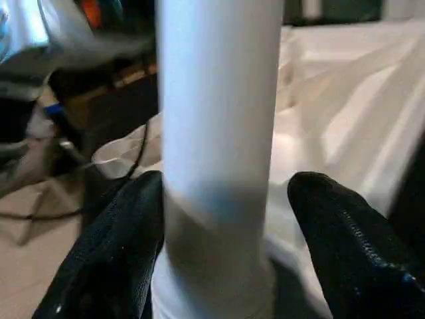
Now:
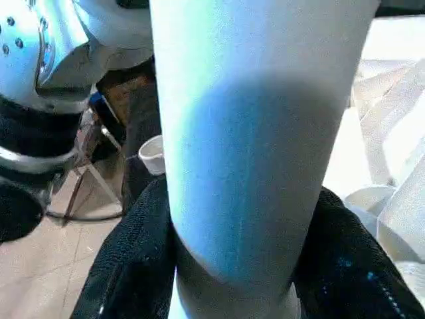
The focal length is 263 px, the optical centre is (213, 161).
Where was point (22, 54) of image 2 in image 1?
out of view
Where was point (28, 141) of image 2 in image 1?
out of view
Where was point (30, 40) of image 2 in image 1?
out of view
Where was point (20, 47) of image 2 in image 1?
out of view
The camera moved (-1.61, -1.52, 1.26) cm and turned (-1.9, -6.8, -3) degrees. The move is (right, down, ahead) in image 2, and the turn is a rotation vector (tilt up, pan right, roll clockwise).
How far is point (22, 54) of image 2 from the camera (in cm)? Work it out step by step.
In image 1: out of view, so can't triangulate
Depth ≈ 17.1 cm
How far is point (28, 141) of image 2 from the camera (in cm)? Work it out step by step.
In image 1: out of view, so can't triangulate
Depth ≈ 20.8 cm
